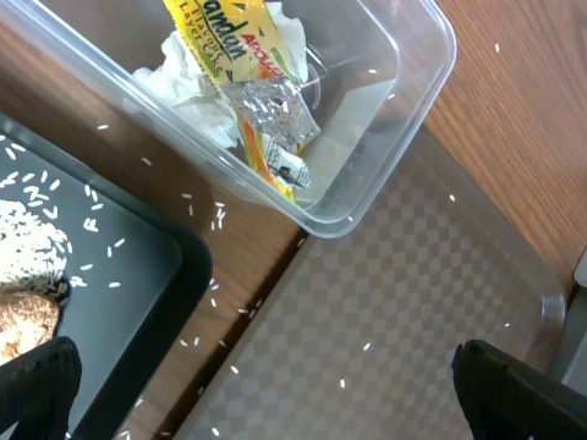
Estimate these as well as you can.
- Point column 478, row 252 — depth?
- 367 millimeters
- Straight-line distance, point column 84, row 223 to point column 478, row 252?
- 323 millimeters
- Point column 257, row 418 — depth?
- 283 millimeters
- Point column 84, row 223 — depth?
- 223 millimeters
